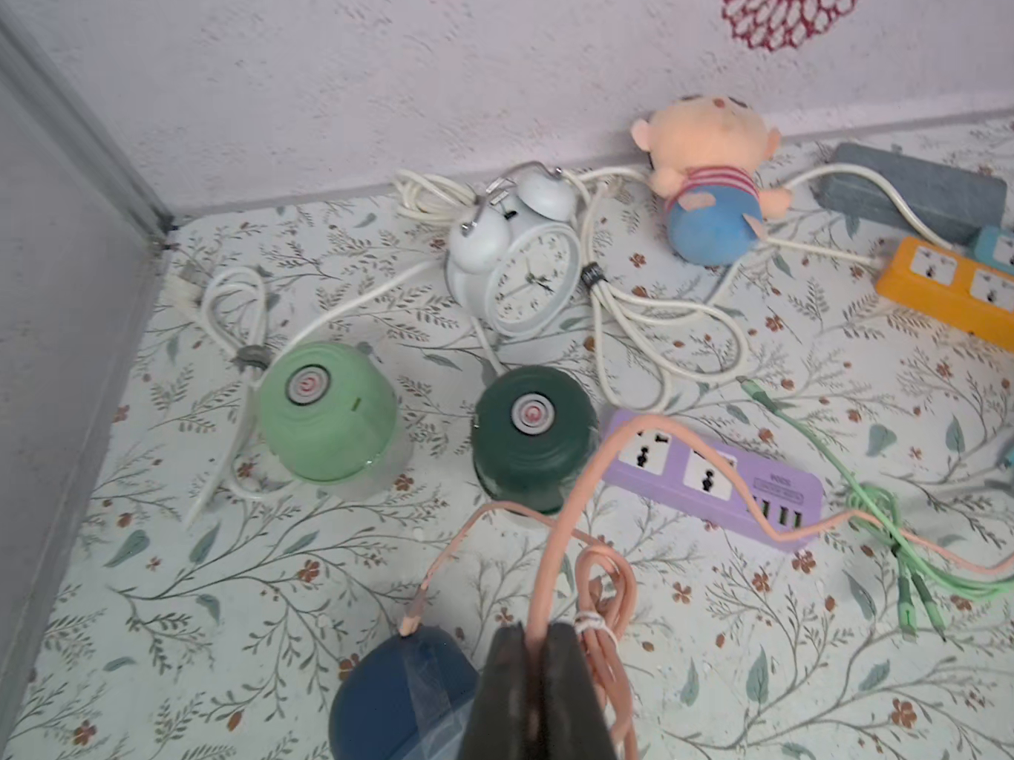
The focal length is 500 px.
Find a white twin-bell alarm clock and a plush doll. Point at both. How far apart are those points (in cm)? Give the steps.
White twin-bell alarm clock: pixel (514, 248), depth ≈ 36.7 cm
Plush doll: pixel (707, 139), depth ≈ 45.5 cm
Difference in the image plane ≈ 20.5 cm
Depth difference = 45.5 - 36.7 = 8.8 cm
Total distance = sqrt(difference in the image plane^2 + depth difference^2) = sqrt(20.5^2 + 8.8^2) = 22.3 cm
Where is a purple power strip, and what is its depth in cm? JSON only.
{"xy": [658, 467], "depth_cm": 36.7}
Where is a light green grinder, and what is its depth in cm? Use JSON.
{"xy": [331, 424], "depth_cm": 31.1}
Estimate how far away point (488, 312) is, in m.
0.396
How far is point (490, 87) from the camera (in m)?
0.515
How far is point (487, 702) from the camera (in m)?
0.072
